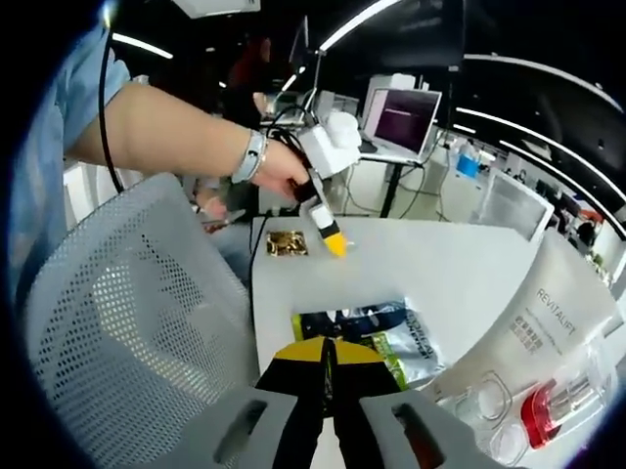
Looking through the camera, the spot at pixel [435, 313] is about 25 centimetres away.
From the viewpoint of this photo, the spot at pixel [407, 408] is 5 centimetres away.
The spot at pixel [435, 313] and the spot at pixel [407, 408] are 24 centimetres apart.
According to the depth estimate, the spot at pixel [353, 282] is 28 centimetres from the camera.
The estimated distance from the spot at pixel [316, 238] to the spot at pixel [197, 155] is 23 centimetres.
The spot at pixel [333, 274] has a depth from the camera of 29 centimetres.
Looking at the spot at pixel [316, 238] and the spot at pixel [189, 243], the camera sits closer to the spot at pixel [189, 243].
